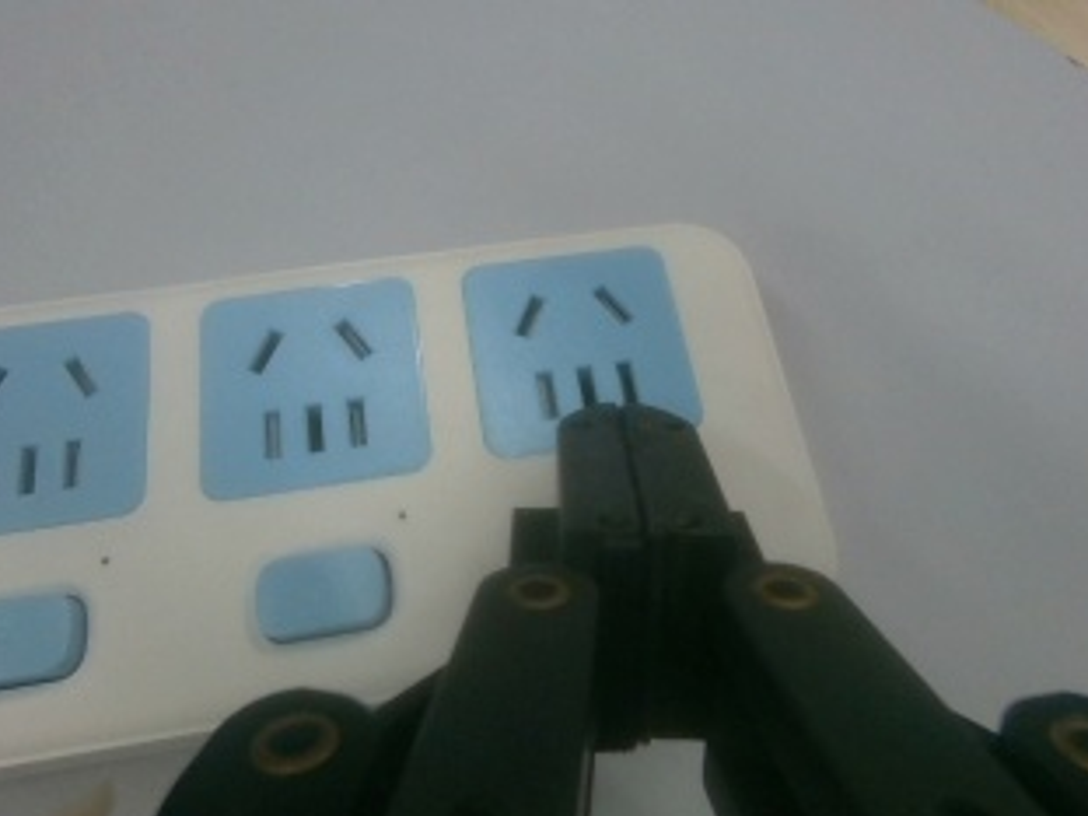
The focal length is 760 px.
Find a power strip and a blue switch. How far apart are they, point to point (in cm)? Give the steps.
Power strip: at (169, 492), depth ~ 11.2 cm
Blue switch: at (8, 639), depth ~ 10.2 cm
Difference in the image plane ~ 2.6 cm
Depth difference = 11.2 - 10.2 = 1.0 cm
Distance = sqrt(difference in the image plane**2 + depth difference**2) = sqrt(2.6**2 + 1.0**2) = 2.8 cm
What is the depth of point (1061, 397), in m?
0.157
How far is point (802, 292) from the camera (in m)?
0.164
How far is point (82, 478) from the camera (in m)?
0.112
